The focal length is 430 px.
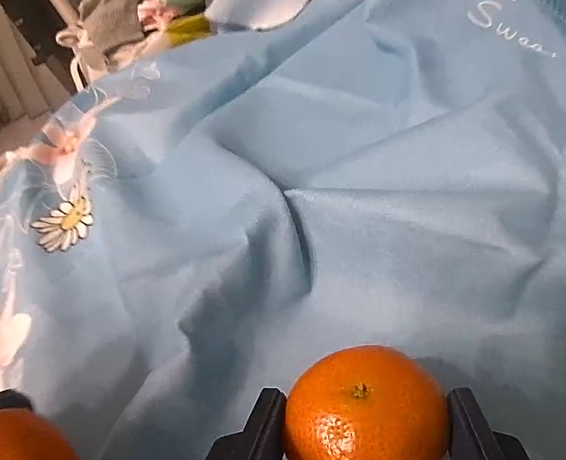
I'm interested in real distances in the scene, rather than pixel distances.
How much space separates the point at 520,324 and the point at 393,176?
0.09 m

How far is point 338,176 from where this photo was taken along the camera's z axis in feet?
0.67

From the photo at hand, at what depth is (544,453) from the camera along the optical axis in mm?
110

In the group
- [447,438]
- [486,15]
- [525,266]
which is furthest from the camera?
[486,15]

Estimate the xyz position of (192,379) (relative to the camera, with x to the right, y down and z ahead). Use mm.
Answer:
(-33, 51, 144)

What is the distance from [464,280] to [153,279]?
0.13m

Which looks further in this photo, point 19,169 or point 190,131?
point 19,169

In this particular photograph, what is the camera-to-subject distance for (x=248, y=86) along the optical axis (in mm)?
324

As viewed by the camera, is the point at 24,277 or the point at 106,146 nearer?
the point at 24,277

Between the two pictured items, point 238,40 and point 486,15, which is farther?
point 238,40

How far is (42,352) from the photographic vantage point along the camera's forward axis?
0.20m

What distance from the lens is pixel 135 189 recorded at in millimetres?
249

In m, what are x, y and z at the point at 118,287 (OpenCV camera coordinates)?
(-0.085, 0.027, 0.208)

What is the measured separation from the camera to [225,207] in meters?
0.19

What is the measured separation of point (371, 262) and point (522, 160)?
8.8 cm

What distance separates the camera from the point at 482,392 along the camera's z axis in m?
0.13

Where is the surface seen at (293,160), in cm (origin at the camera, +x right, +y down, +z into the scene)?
(0.5, -4.0, 24.7)

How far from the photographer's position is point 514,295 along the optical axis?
0.458 ft

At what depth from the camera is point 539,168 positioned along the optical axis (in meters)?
0.17

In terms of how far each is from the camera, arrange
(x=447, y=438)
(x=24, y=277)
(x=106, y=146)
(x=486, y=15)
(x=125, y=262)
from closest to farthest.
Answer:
(x=447, y=438) < (x=125, y=262) < (x=24, y=277) < (x=106, y=146) < (x=486, y=15)

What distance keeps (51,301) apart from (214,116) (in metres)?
0.16

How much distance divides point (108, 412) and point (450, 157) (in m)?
0.19

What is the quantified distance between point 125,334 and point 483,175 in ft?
0.59
